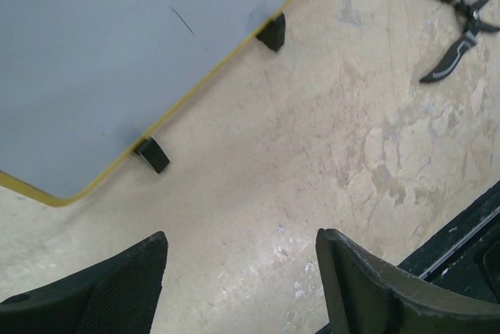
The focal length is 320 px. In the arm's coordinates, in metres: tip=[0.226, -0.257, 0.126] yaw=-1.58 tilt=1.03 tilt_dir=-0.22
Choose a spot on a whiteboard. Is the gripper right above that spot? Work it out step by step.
Whiteboard: at (63, 98)
Going straight down, the gripper lands at: (205, 231)
Error right in the picture ≈ -0.087 m
Error up in the picture ≈ 0.065 m
Picture right, in the arm's axes = (cos(yaw), sin(yaw)) = (cos(-1.58), sin(-1.58)) = (-0.009, -1.000)
Picture up, in the arm's axes = (-sin(yaw), cos(yaw)) = (1.000, -0.009)
Move = error right × picture right + error up × picture up = -0.087 × (-0.009, -1.000) + 0.065 × (1.000, -0.009) = (0.066, 0.086) m
New position = tip + move = (0.226, -0.257) + (0.066, 0.086) = (0.292, -0.171) m
Distance to move = √(0.066² + 0.086²) = 0.108 m
Lined up (within 0.02 m)? 0.108 ≥ 0.02, so no
